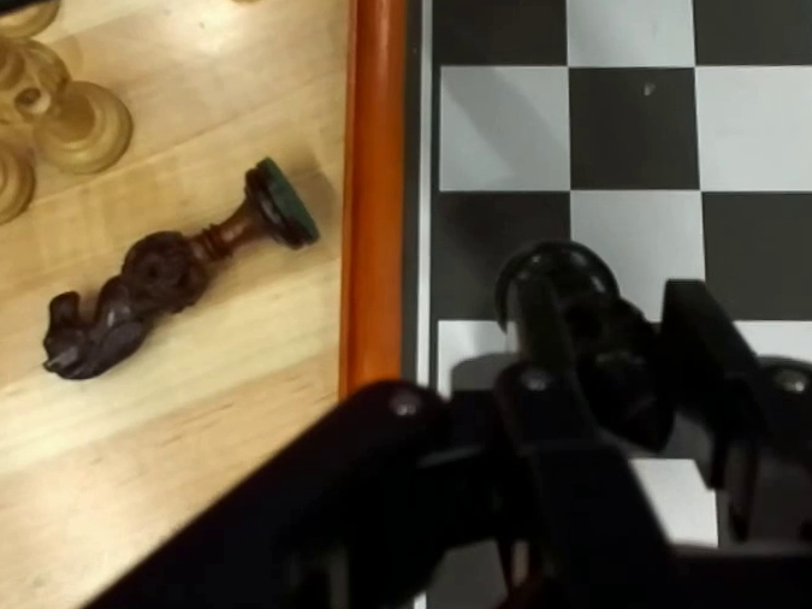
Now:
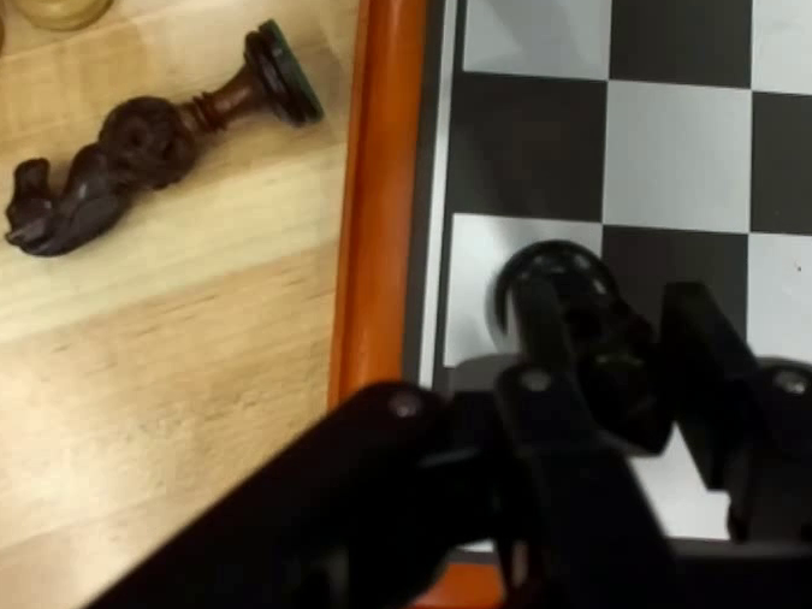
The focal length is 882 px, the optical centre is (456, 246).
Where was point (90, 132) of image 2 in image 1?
[114, 264]
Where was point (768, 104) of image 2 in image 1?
[716, 203]
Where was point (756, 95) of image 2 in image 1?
[705, 195]
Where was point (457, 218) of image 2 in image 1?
[441, 323]
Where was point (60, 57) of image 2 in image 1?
[85, 197]
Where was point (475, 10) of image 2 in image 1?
[453, 130]
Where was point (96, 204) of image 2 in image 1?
[122, 330]
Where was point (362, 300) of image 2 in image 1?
hidden
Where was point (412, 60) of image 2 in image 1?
[394, 184]
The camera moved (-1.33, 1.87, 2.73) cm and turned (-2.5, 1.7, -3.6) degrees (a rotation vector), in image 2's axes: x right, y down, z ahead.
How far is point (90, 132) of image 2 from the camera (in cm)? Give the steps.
In image 1: (114, 264)
Lens distortion: small
With the camera's turn undone = (114, 264) rotated by (2.5, -1.7, 3.6) degrees = (84, 203)
Parallax in y = 203 − 132 = 71 px
Pixels from centre = 203 − 246 = -43 px
Depth = (focal length × move down − pixels from centre × move ahead) / parallax = (882 × 1.87 − (-43) × 2.73) / 71 = (1649.34 − (-117.39)) / 71 = 1766.73 / 71 = 24.9 cm
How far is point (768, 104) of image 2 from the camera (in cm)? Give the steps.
In image 1: (716, 203)
Lens distortion: small
With the camera's turn undone = (716, 203) rotated by (2.5, -1.7, 3.6) degrees = (692, 180)
Parallax in x = 692 − 768 = -76 px
Pixels from centre = 692 − 456 = 236 px
Depth = (focal length × move right − pixels from centre × move ahead) / parallax = (882 × (-1.33) − 236 × 2.73) / (-76) = (-1173.06 − 644.28) / (-76) = -1817.34 / (-76) = 23.9 cm
